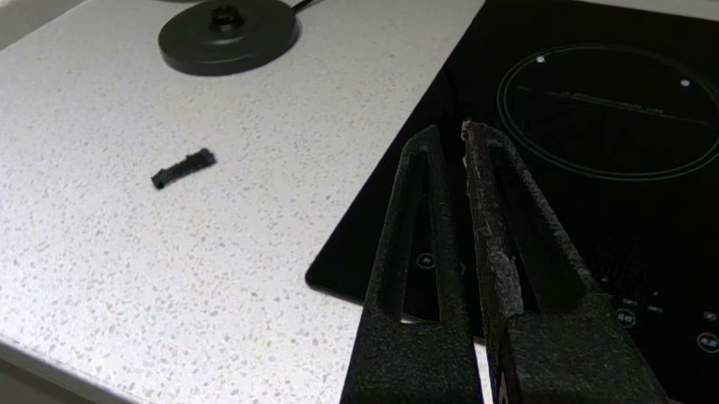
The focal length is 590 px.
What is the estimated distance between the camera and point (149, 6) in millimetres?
685

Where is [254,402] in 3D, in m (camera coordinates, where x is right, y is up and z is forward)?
(-0.056, -0.109, 0.337)

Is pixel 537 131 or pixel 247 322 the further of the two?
pixel 537 131

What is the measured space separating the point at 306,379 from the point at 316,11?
0.433 metres

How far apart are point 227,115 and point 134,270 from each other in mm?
168

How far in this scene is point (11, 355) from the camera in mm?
392

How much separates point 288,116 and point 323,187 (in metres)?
0.098

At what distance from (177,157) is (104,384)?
195 millimetres

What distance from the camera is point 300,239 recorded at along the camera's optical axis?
16.32 inches

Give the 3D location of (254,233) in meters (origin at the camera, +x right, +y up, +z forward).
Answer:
(-0.073, -0.021, 0.423)

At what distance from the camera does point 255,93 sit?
54.2 cm

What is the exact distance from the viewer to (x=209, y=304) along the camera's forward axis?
38.5 centimetres

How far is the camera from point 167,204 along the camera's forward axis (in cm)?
45.2

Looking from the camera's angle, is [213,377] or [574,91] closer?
[213,377]

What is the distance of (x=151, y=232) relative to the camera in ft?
1.424

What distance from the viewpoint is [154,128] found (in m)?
0.519

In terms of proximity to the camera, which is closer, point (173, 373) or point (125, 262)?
point (173, 373)
